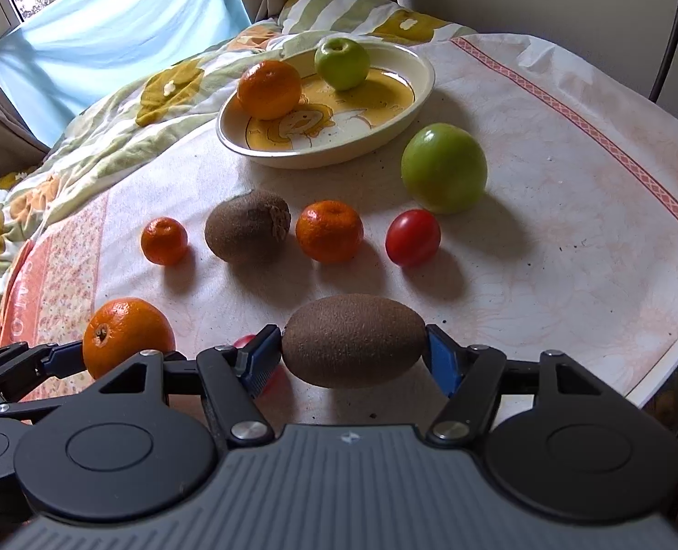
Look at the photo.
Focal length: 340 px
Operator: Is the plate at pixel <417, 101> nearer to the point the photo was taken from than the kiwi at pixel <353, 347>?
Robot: No
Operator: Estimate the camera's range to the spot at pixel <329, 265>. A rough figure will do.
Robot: 21 cm
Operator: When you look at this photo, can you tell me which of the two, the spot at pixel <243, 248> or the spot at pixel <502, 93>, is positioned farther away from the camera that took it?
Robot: The spot at pixel <502, 93>
